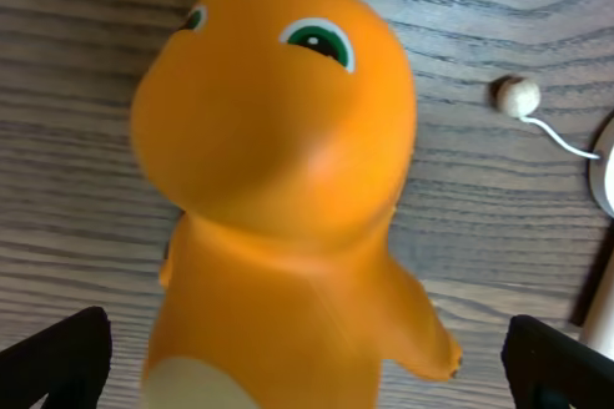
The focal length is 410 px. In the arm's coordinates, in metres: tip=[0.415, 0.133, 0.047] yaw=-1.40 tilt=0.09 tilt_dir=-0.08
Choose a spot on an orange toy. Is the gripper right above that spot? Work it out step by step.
Orange toy: pixel (273, 124)
Spot straight below the gripper: (306, 328)
Gap right in the picture ~ -0.007 m
Gap up in the picture ~ 0.050 m
Picture right, in the arm's axes = (cos(yaw), sin(yaw)) = (cos(-1.40), sin(-1.40)) = (0.170, -0.985)
Picture up, in the arm's axes = (-sin(yaw), cos(yaw)) = (0.985, 0.170)
Move = gap right * picture right + gap up * picture up = -0.007 * (0.170, -0.985) + 0.050 * (0.985, 0.170) = (0.048, 0.015) m
New position = tip + move = (0.415, 0.133) + (0.048, 0.015) = (0.463, 0.148) m
Length of the move = sqrt(0.048**2 + 0.015**2) = 0.050 m
Lined up (within 0.02 m)? 0.050 >= 0.02, so no
